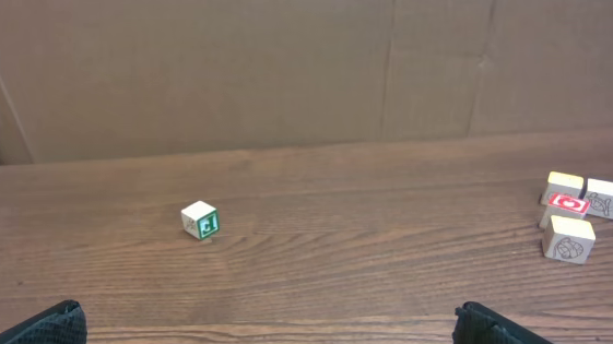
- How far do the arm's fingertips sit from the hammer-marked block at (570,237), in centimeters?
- 35.3cm.
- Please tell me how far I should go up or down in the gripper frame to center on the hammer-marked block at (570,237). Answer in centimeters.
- Down: 10.0cm.
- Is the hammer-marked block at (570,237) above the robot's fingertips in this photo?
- Yes.
